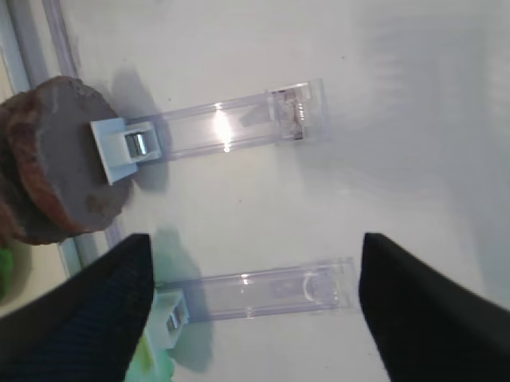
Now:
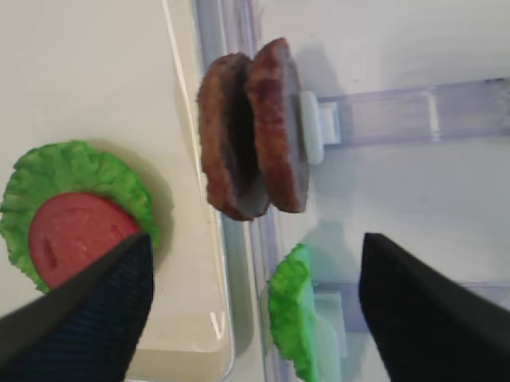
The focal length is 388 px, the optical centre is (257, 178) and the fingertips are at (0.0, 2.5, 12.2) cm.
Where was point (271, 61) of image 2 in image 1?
[31, 104]
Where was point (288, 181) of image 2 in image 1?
[59, 209]
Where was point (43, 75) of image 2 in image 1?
out of view
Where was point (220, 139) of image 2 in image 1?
out of view
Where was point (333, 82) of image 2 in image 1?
[150, 102]
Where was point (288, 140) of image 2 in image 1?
[45, 174]
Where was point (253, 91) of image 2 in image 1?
[10, 135]
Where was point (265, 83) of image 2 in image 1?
[18, 127]
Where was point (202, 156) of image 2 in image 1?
out of view
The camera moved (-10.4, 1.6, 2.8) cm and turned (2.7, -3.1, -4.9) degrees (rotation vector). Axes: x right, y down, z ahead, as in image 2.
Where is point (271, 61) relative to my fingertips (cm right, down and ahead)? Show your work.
In image 1: (31, 104)
Lens distortion: small
With the camera's turn undone = (31, 104) rotated by (-2.7, 3.1, 4.9) degrees = (66, 107)
Shift in x = 66 − 271 = -205 px
Pixels from centre = 66 − 257 = -191 px
Depth = (focal length × move right − pixels from centre × move ahead) / shift = (388 × (-10.4) − (-191) × 2.8) / (-205) = (-4035.2 − (-534.8)) / (-205) = -3500.4 / (-205) = 17.1 cm
Right of the camera = (x − centre x) × depth / focal length = (271 − 257) × 17.1 / 388 = 0.6 cm
Down from the camera = (y − centre y) × depth / focal length = (61 − 178) × 17.1 / 388 = -5.2 cm
From the fingertips = (right, down, depth) − fingertips = (0.6, -5.2, 17.1) − (0.0, 2.5, 12.2) = (0.6, -7.7, 4.9) cm
Between the fingers? no
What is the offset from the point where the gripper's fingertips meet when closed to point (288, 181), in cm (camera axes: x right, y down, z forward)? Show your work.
In image 1: (59, 209)
Lens distortion: small
With the camera's turn undone = (59, 209) rotated by (-2.7, 3.1, 4.9) degrees = (81, 211)
Shift in x = 81 − 288 = -207 px
Pixels from centre = 81 − 257 = -176 px
Depth = (focal length × move right − pixels from centre × move ahead) / shift = (388 × (-10.4) − (-176) × 2.8) / (-207) = (-4035.2 − (-492.8)) / (-207) = -3542.4 / (-207) = 17.1 cm
Right of the camera = (x − centre x) × depth / focal length = (288 − 257) × 17.1 / 388 = 1.4 cm
Down from the camera = (y − centre y) × depth / focal length = (181 − 178) × 17.1 / 388 = 0.1 cm
From the fingertips = (right, down, depth) − fingertips = (1.4, 0.1, 17.1) − (0.0, 2.5, 12.2) = (1.4, -2.4, 4.9) cm
Between the fingers? no
